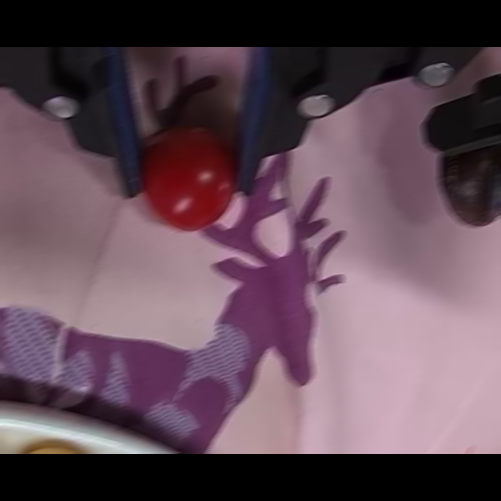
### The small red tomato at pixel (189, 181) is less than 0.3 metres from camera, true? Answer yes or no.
yes

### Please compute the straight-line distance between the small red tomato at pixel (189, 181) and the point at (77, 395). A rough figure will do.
0.09 metres

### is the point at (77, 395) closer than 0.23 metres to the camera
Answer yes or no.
yes

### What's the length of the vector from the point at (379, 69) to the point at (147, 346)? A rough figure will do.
0.12 metres

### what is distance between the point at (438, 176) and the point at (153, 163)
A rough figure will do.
0.13 metres

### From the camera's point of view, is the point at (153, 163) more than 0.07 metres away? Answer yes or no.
yes

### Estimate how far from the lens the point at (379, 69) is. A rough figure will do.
0.08 metres

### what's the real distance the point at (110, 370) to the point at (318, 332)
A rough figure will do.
0.08 metres

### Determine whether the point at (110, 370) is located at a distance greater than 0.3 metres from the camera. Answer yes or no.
no

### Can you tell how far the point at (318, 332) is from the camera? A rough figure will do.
0.16 metres

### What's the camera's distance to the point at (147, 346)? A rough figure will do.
0.14 metres

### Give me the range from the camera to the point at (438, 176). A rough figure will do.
0.17 metres

